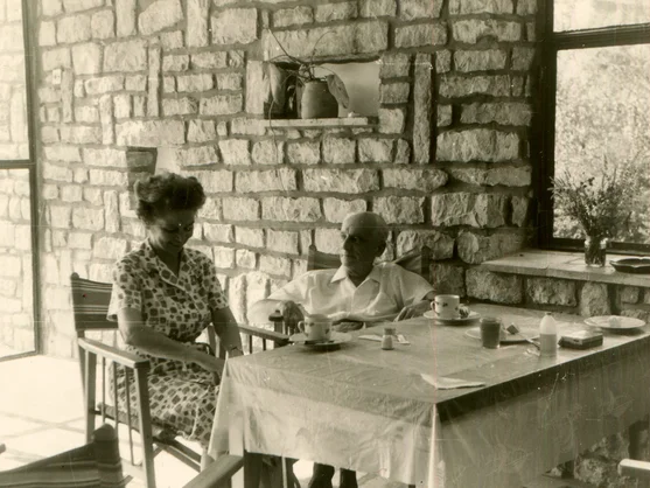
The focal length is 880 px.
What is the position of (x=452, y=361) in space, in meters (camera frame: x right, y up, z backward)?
(0.37, -0.35, -2.58)

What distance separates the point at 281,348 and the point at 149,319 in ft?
2.29

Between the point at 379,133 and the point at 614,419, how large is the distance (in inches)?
72.3

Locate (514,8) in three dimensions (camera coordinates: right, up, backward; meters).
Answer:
(0.81, 1.01, -3.77)

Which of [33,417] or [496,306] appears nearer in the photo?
[496,306]

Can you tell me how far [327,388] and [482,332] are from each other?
0.65 meters

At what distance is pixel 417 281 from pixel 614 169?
3.12 ft

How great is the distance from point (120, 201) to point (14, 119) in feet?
3.62

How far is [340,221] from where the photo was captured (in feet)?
14.3

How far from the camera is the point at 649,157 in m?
3.60

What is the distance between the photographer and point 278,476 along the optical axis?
105 inches

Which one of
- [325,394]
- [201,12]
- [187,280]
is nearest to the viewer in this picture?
[325,394]

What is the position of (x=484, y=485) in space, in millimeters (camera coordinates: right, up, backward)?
(411, -620, -2253)

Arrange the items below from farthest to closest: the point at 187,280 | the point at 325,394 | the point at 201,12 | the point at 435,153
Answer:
the point at 201,12 > the point at 435,153 > the point at 187,280 > the point at 325,394

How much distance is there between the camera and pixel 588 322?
297 cm

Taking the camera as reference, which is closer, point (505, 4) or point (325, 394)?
point (325, 394)

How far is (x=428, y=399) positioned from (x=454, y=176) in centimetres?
192

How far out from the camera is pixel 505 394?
2.33 m

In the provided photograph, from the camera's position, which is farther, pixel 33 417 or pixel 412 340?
pixel 33 417

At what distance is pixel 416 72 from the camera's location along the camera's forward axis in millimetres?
3958

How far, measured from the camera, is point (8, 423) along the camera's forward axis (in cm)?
446

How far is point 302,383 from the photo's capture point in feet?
7.85

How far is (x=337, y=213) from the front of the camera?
171 inches
